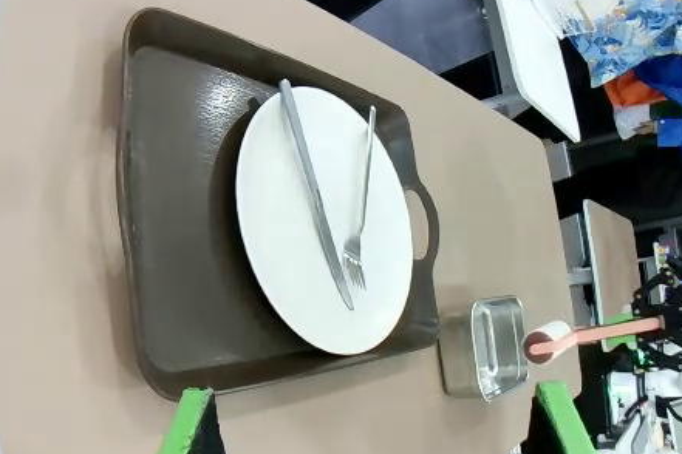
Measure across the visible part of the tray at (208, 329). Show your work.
Actual size ≈ 27.9 cm
Opposite edges: (256, 47), (298, 374)
Size in pixels = √((298 − 256)² + (374 − 47)²) = 330 px
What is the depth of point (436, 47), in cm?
288.5
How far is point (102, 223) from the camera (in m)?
0.35
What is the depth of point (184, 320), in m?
0.39
